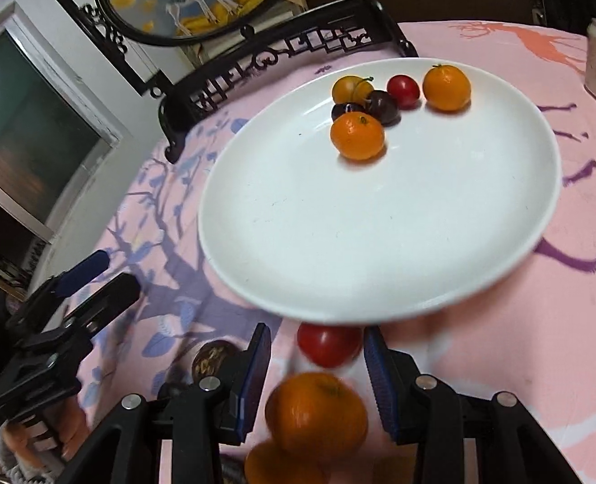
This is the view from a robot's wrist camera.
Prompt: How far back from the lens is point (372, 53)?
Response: ~0.314 meters.

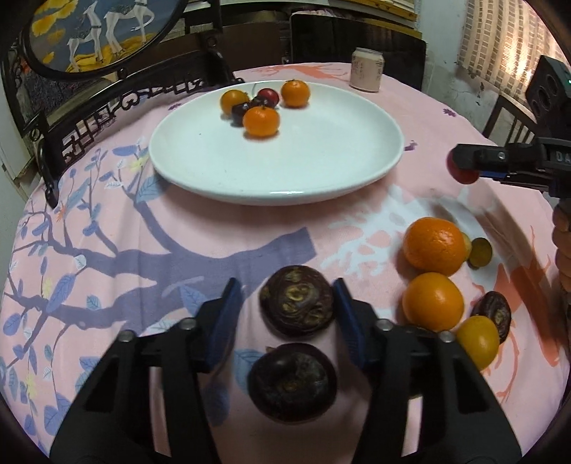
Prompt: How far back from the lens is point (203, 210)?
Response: ~0.159 meters.

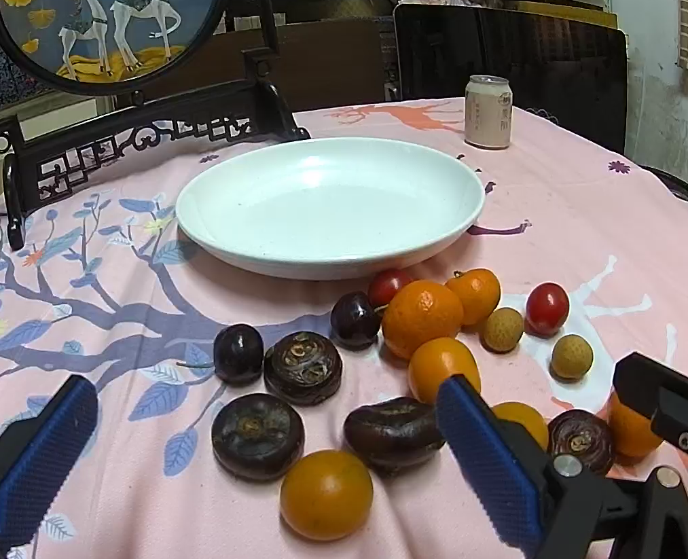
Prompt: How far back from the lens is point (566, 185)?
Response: ~0.409 meters.

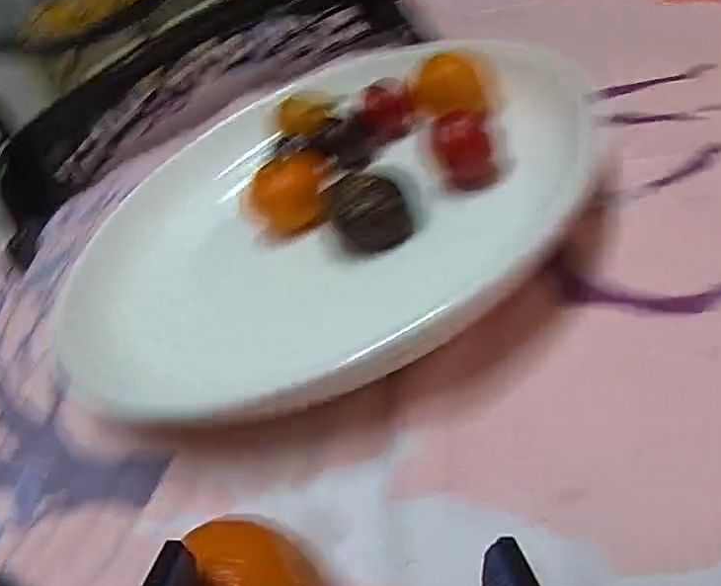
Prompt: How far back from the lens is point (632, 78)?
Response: ~0.283 meters.

